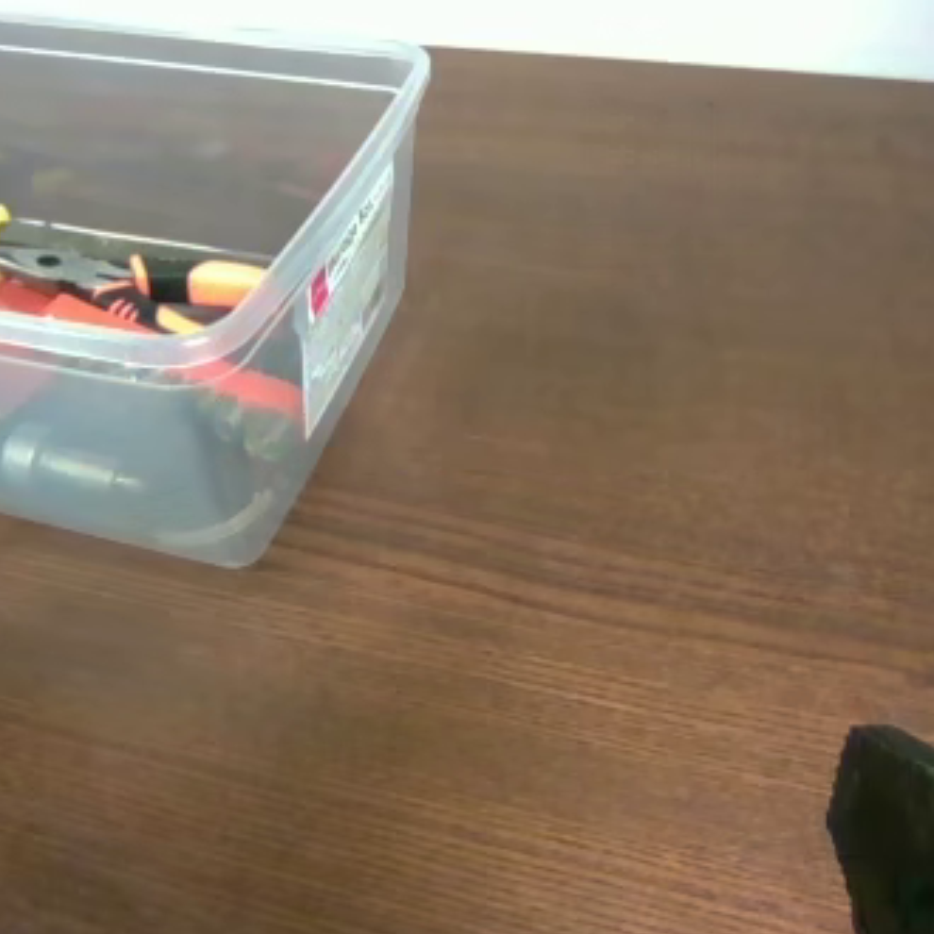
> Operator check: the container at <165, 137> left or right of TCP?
Left.
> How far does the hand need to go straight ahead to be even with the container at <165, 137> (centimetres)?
About 32.9 centimetres.
